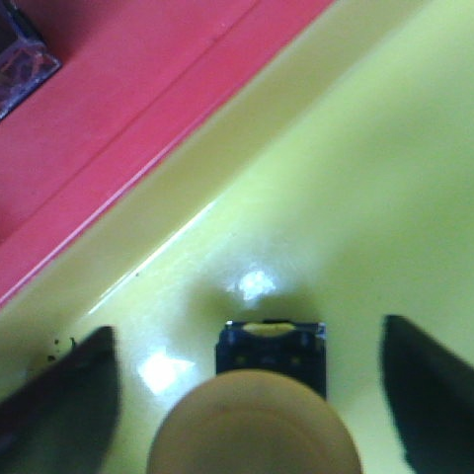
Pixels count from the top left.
Horizontally, the yellow tray at 379,178 is offset from the gripper to the right.
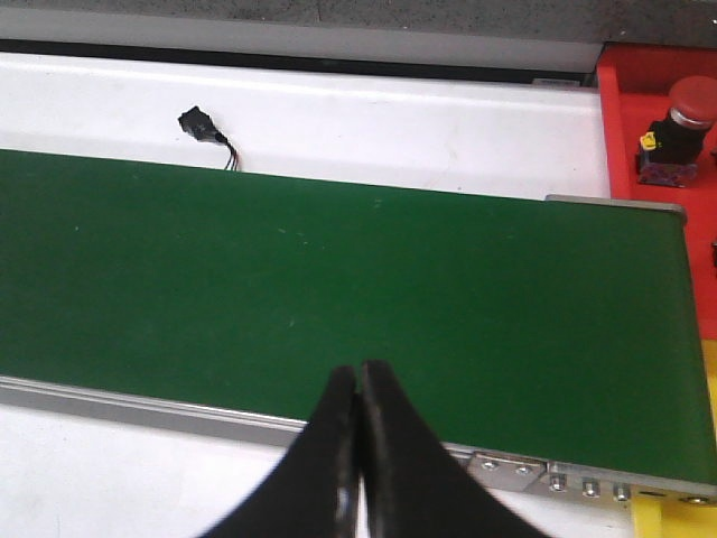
Horizontally, the red-capped button at 692,94 is offset from the gripper to the right.
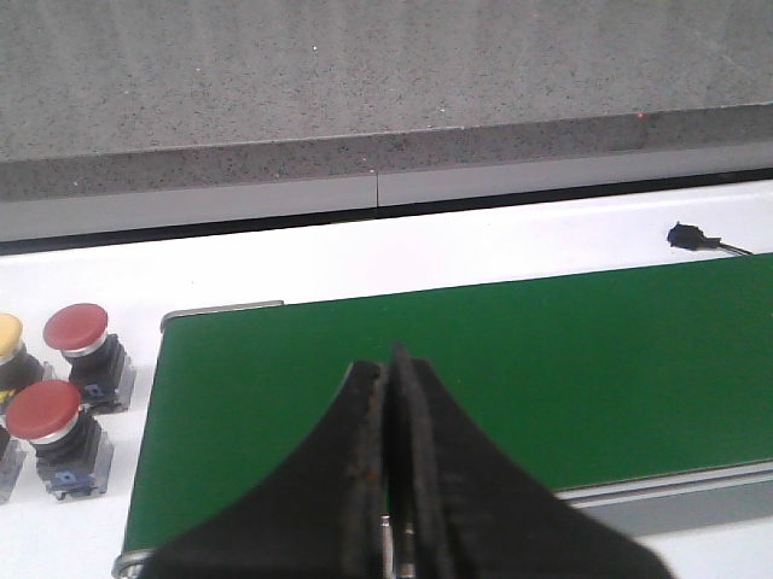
Horizontally, the yellow button at 9,322 is offset from the gripper to the left.
